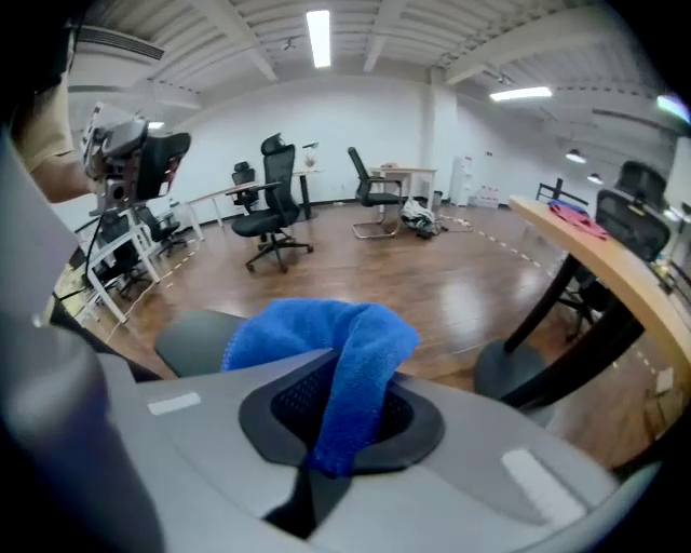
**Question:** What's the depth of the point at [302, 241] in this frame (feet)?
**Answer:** About 6.1 ft

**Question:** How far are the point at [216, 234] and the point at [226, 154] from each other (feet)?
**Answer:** About 5.7 ft

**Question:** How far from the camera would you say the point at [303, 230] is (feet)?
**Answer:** About 7.0 ft

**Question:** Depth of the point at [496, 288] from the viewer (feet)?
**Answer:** About 3.4 ft

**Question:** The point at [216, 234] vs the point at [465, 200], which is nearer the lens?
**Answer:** The point at [216, 234]

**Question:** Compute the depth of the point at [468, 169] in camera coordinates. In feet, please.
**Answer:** About 8.6 ft

